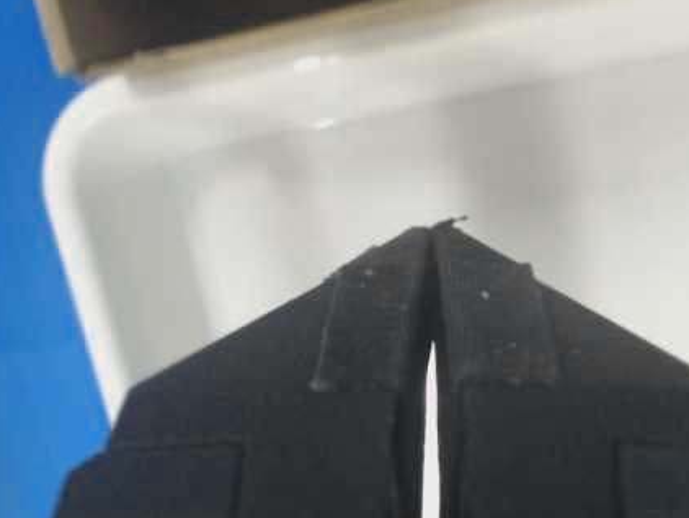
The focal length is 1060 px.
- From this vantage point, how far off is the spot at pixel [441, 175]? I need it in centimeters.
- 31.0 cm
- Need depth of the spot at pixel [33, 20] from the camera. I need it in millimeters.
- 328 mm
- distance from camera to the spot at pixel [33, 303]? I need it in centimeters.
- 35.6 cm
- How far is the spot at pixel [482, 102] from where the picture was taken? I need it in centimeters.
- 30.1 cm
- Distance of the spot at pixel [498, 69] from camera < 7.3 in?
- no
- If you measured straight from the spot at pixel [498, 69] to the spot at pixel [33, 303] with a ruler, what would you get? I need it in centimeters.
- 17.4 cm
